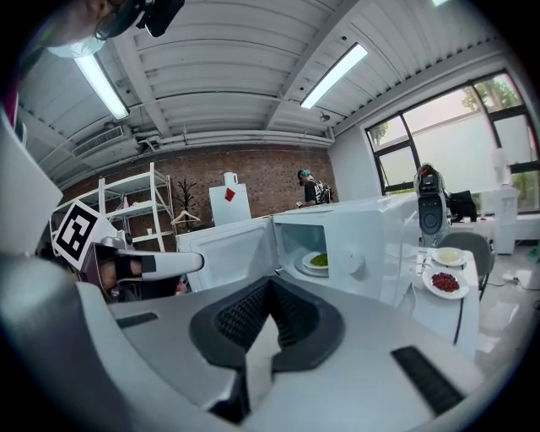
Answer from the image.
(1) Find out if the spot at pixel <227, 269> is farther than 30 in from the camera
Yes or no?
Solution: no
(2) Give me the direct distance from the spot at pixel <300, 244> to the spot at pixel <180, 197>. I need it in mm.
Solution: 2190
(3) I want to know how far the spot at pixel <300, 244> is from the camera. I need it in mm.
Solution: 511
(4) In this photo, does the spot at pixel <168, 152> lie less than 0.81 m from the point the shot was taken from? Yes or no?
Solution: no
